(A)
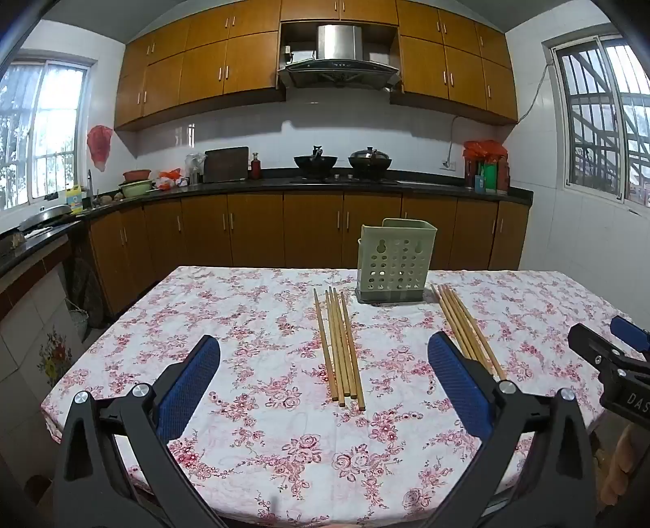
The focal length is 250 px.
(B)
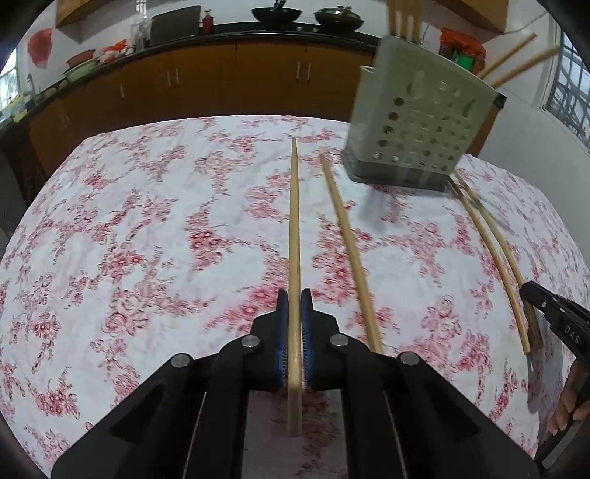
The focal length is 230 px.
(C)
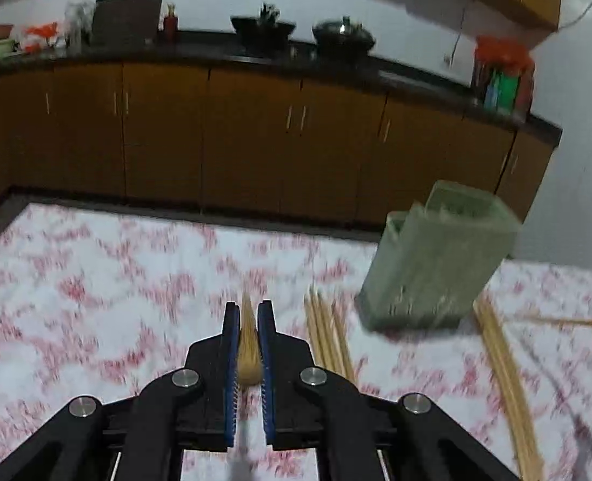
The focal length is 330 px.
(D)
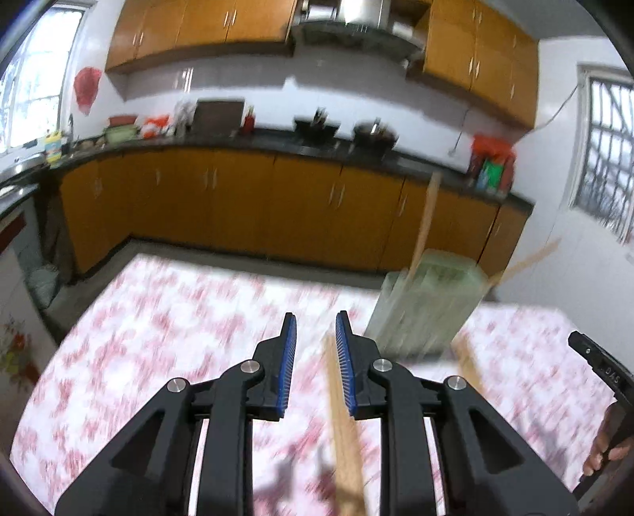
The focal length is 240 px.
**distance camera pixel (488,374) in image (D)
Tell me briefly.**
The depth at pixel (488,374) in image (D) is 30 centimetres.

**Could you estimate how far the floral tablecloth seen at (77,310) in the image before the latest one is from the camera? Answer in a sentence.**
The depth of the floral tablecloth seen at (77,310) in the image before the latest one is 26 centimetres.

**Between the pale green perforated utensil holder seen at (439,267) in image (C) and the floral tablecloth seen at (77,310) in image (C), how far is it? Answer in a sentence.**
The distance of the floral tablecloth seen at (77,310) in image (C) from the pale green perforated utensil holder seen at (439,267) in image (C) is about 34 centimetres.

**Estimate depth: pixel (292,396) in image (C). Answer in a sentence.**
From where the picture was taken, pixel (292,396) in image (C) is about 8 centimetres away.

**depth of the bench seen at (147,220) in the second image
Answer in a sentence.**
The distance from the camera to the bench seen at (147,220) in the second image comes out to 16 centimetres.

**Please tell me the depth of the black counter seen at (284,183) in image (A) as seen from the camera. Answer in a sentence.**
The black counter seen at (284,183) in image (A) sits 157 centimetres from the camera.

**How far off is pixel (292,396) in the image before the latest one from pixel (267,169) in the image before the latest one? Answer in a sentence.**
From pixel (267,169) in the image before the latest one to pixel (292,396) in the image before the latest one it is 145 centimetres.

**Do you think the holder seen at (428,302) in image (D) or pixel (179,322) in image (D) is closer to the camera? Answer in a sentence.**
Of the holder seen at (428,302) in image (D) and pixel (179,322) in image (D), nearest the camera position is the holder seen at (428,302) in image (D).

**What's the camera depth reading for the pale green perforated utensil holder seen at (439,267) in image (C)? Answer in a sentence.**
The pale green perforated utensil holder seen at (439,267) in image (C) is at a depth of 29 centimetres.

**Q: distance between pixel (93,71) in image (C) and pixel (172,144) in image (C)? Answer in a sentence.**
Taking depth into account, pixel (93,71) in image (C) and pixel (172,144) in image (C) are 51 centimetres apart.

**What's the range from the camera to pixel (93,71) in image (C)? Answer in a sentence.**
Pixel (93,71) in image (C) has a depth from the camera of 110 centimetres.

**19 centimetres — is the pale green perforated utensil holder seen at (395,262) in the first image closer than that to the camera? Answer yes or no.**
no

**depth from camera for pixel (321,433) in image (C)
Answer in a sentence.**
Seen from the camera, pixel (321,433) in image (C) lies at a depth of 7 centimetres.

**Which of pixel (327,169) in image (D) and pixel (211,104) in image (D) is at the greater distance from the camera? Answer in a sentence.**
Between pixel (327,169) in image (D) and pixel (211,104) in image (D), the object deeper in the scene is pixel (211,104) in image (D).

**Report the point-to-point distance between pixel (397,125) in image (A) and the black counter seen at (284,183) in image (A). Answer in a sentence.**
In the real scene, pixel (397,125) in image (A) and the black counter seen at (284,183) in image (A) are separated by 114 centimetres, point to point.

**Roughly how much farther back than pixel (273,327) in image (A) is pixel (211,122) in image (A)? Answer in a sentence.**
The range offset of pixel (211,122) in image (A) beyond pixel (273,327) in image (A) is 146 centimetres.

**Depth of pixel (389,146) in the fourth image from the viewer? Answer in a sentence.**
Along the camera's viewing axis, pixel (389,146) in the fourth image is 145 centimetres out.

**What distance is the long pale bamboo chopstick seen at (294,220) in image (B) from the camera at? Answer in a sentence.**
The camera is separated from the long pale bamboo chopstick seen at (294,220) in image (B) by 16 centimetres.

